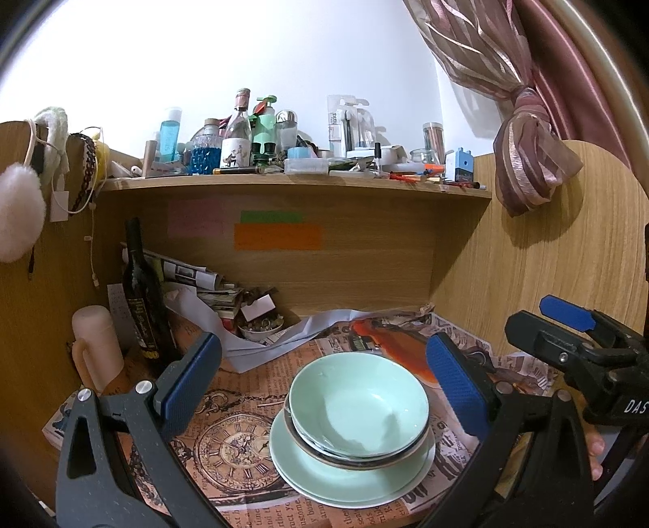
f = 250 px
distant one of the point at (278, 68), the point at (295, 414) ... the point at (278, 68)
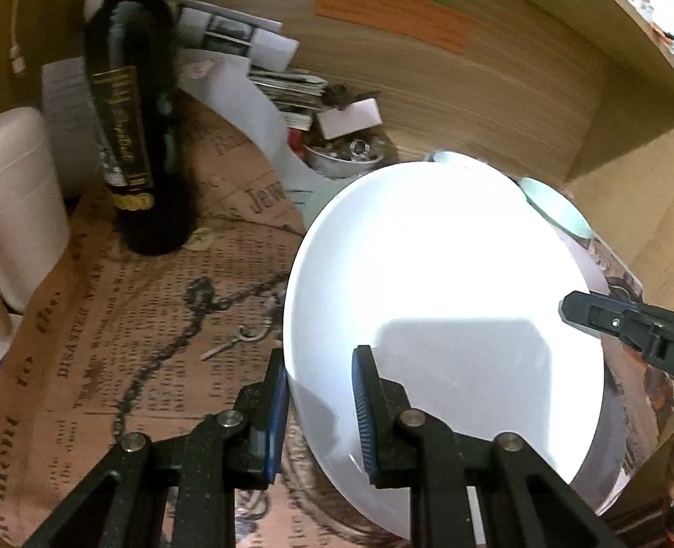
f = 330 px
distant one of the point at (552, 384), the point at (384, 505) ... the point at (552, 384)
